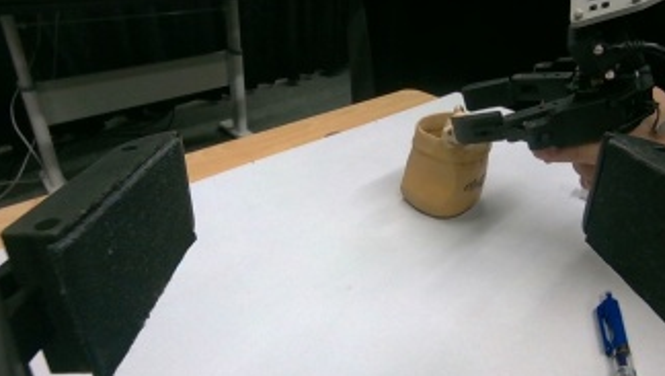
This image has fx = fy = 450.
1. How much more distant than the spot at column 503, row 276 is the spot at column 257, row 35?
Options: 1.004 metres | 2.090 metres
2.090 metres
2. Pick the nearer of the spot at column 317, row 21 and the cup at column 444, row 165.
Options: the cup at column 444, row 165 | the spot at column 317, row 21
the cup at column 444, row 165
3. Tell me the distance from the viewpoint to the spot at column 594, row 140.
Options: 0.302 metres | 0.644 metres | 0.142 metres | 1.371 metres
0.302 metres
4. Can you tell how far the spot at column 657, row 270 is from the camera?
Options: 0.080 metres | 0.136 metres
0.080 metres
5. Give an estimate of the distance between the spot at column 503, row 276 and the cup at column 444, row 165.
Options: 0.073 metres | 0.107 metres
0.107 metres
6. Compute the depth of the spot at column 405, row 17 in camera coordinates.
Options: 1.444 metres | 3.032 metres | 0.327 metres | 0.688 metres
1.444 metres
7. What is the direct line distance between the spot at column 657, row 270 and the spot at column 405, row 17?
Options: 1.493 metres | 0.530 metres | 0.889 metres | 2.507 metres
1.493 metres
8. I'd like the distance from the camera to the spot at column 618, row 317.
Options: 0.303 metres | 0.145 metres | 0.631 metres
0.303 metres
